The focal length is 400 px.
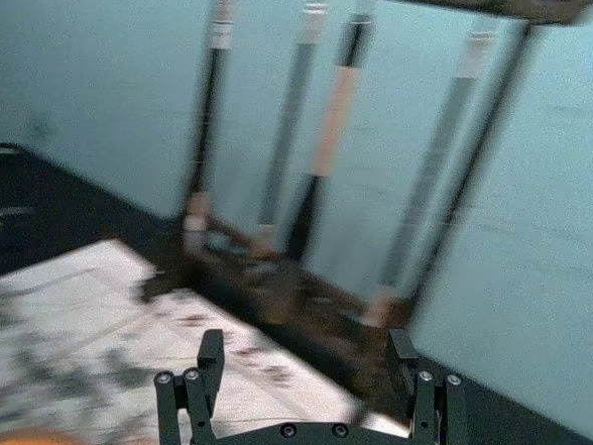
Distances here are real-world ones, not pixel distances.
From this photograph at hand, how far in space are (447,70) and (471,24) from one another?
4.2 cm

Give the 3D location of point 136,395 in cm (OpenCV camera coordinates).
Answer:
(-13.1, 14.2, 32.3)

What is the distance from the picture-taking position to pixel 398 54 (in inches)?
15.56

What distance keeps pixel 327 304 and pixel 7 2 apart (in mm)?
776

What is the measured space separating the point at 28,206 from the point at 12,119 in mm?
325

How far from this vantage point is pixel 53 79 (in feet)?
2.176

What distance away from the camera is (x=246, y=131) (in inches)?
19.83

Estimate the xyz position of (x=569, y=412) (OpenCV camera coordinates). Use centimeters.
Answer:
(26.9, 18.7, 39.8)

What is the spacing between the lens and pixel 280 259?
332 mm

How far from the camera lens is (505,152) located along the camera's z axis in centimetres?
37.0

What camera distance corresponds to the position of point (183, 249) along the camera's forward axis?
0.429 m

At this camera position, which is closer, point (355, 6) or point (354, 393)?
point (354, 393)

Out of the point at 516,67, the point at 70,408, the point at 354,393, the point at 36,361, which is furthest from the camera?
the point at 354,393

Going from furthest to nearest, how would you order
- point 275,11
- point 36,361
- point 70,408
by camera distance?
1. point 275,11
2. point 36,361
3. point 70,408

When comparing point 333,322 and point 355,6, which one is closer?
point 333,322

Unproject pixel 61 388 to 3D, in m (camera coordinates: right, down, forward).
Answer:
(-0.188, 0.133, 0.312)

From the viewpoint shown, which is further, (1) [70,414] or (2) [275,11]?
(2) [275,11]

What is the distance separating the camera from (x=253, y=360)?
0.385 m

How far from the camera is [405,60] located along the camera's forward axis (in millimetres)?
393

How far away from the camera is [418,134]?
0.405 m

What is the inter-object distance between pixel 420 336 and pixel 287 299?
197mm

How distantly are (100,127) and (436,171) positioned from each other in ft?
1.730

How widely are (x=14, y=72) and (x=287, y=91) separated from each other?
58.6 centimetres
